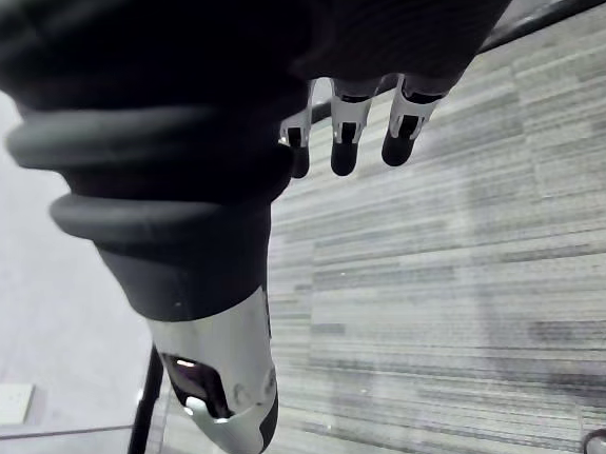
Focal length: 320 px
Query: Camera-wise, the spot at [425, 268] or the spot at [259, 355], which is closer?
Result: the spot at [259, 355]
Query: Which sits further from the lens, the spot at [586, 317] or the spot at [136, 336]?
Result: the spot at [136, 336]
Query: the depth at the spot at [140, 433] in cm?
Result: approx. 89.6 cm
